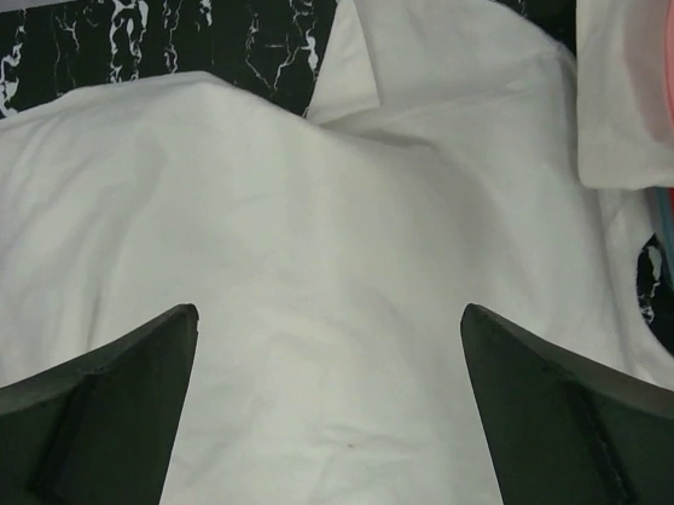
point (523,277) range from camera (mm) ... 383
point (133,90) depth (from camera) (mm) ... 441
point (509,131) depth (from camera) (mm) ... 385
depth of point (233,62) (mm) ... 425
camera range to point (116,63) (mm) ... 444
point (395,289) depth from viewpoint (mm) ... 400
